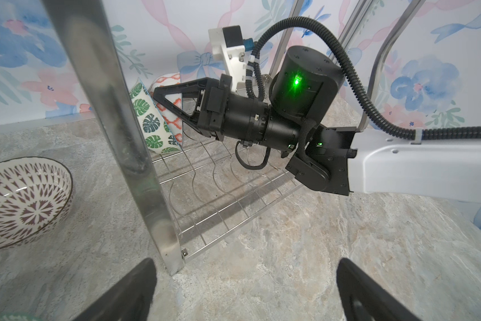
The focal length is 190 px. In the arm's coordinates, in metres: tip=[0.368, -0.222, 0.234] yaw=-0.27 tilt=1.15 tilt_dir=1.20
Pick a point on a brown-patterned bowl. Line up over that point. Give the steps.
Brown-patterned bowl: pixel (27, 185)
Going straight down, the gripper lands at: (212, 303)
Error right in the picture ≈ -0.274 m
Error up in the picture ≈ 0.124 m
Picture right, in the arm's axes = (cos(yaw), sin(yaw)) = (cos(-0.27), sin(-0.27)) = (0.964, -0.267)
Picture up, in the arm's axes = (-sin(yaw), cos(yaw)) = (0.267, 0.964)
Move = error right · picture right + error up · picture up = -0.274 · (0.964, -0.267) + 0.124 · (0.267, 0.964) = (-0.231, 0.193) m
Target = tip + move = (0.368, -0.222) + (-0.231, 0.193) = (0.137, -0.029) m
Length of the move = √((-0.231)² + 0.193²) = 0.301 m
Lined up before the move (within 0.02 m)? 0.301 ≥ 0.02, so no
